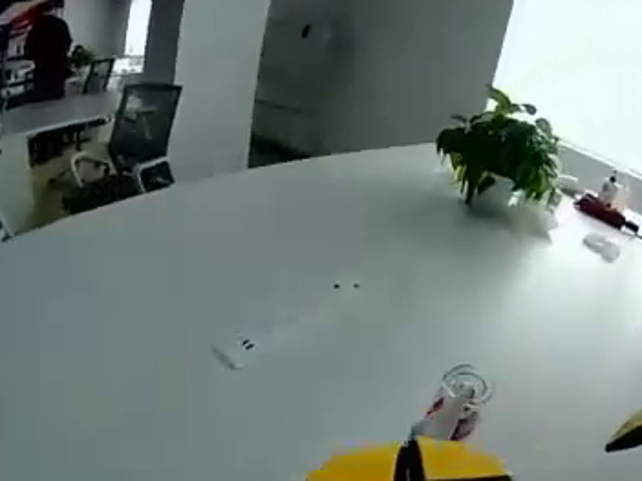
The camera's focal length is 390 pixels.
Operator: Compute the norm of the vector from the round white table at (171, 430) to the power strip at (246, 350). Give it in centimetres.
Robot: Around 15.8 centimetres
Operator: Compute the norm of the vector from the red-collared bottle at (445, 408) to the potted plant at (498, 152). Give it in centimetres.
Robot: Around 89.8 centimetres
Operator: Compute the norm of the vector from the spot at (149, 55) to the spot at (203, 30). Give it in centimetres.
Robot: Around 60.3 centimetres
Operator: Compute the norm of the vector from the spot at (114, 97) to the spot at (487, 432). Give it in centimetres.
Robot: Around 288.6 centimetres
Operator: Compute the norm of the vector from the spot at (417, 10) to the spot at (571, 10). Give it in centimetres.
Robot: Around 110.9 centimetres
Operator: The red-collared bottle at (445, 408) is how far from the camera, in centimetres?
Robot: Around 22.6 centimetres
